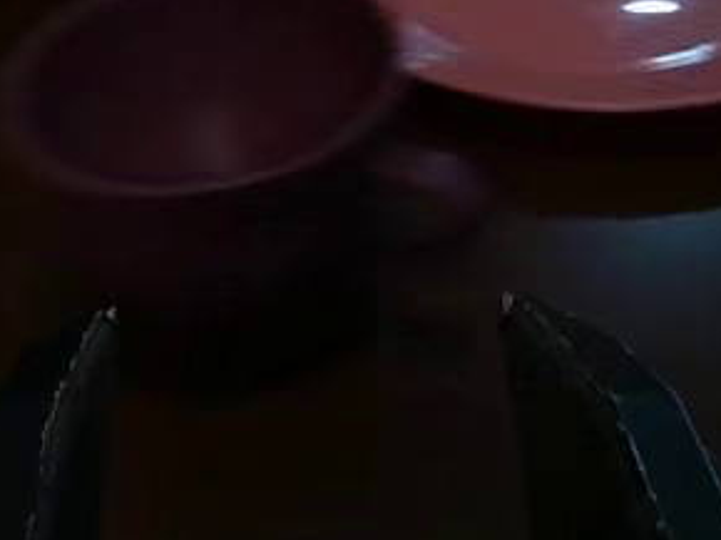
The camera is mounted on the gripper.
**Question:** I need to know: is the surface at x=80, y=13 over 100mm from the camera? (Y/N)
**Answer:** Y

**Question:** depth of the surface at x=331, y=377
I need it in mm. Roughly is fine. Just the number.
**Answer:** 253

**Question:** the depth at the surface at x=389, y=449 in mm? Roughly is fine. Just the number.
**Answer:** 239

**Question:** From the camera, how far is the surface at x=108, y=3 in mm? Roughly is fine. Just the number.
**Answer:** 258

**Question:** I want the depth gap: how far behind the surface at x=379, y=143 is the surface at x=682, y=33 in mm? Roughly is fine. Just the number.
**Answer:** 121

